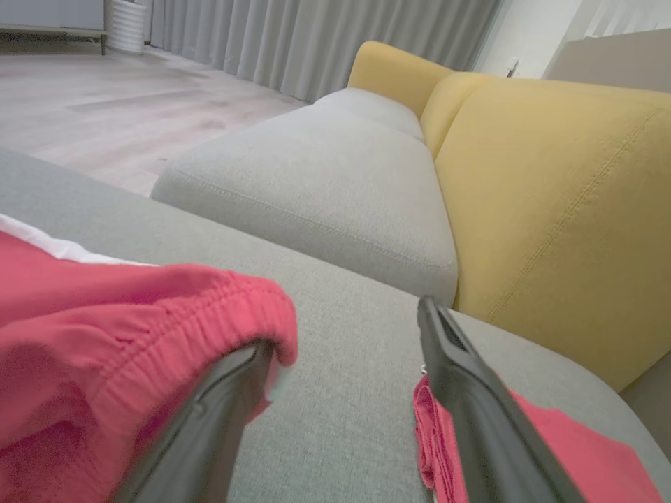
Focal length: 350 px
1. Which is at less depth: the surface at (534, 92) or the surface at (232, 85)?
surface at (534, 92)
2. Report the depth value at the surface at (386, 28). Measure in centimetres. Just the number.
324.9
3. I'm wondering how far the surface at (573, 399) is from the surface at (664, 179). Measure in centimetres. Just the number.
29.6
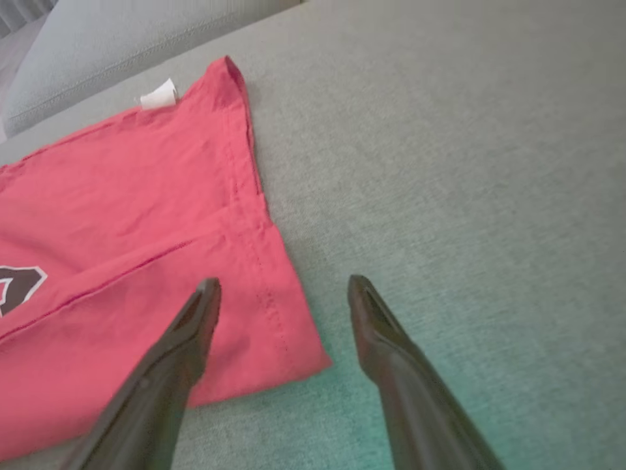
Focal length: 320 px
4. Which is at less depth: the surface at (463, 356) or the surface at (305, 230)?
surface at (463, 356)
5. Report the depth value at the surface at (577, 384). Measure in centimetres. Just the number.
11.2
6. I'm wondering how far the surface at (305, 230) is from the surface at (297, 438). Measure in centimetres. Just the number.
9.3
